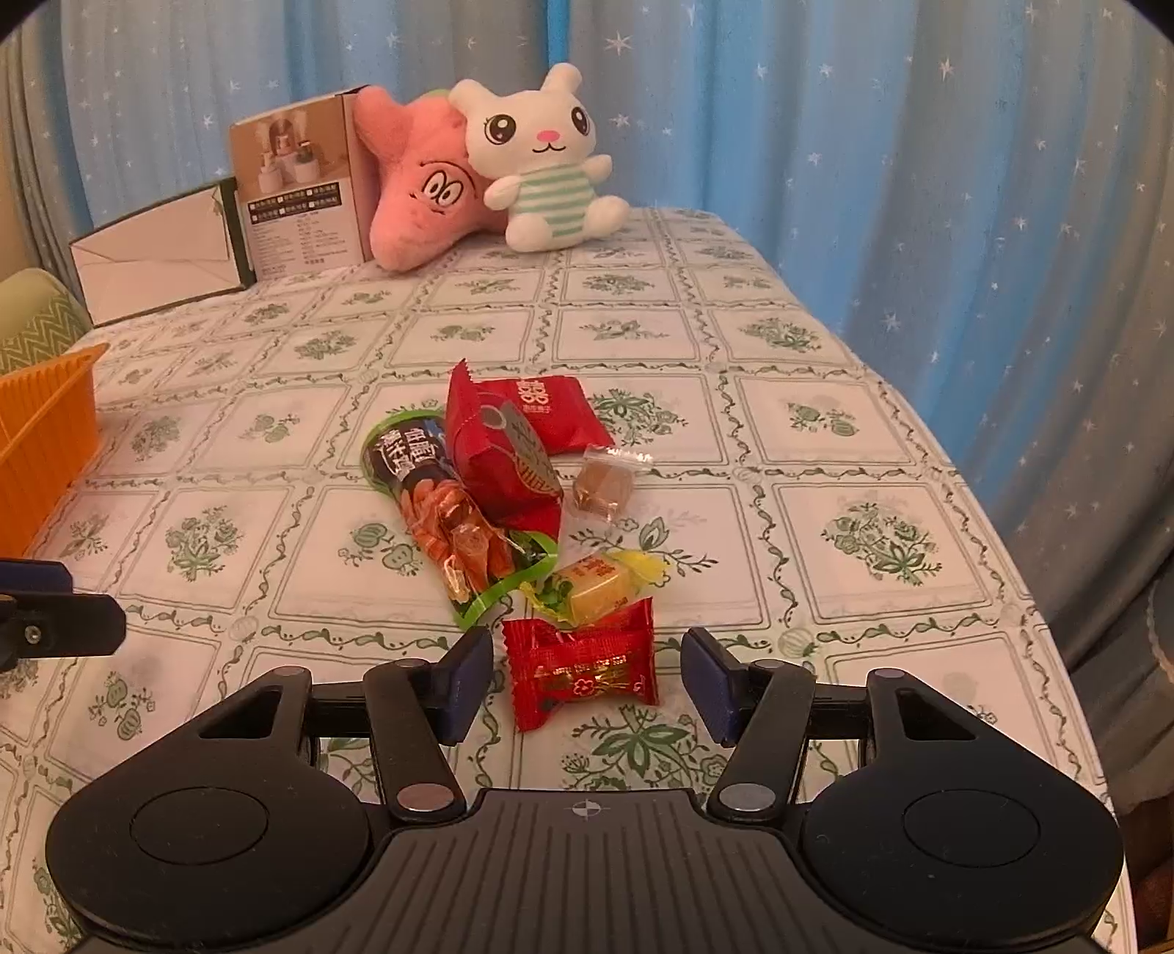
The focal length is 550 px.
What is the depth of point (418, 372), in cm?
30.3
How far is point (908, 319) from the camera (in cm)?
63.3
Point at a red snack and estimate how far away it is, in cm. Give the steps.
Pixel: (556, 667)
Opposite edges: (511, 676), (652, 654)
Apparent size = √((652 - 511)² + (676 - 654)²) = 143 px
True size ≈ 4.2 cm
Distance from the camera = focal length × true size / apparent size = 550 × 4.2 / 143 = 16.2 cm
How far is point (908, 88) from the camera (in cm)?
43.6
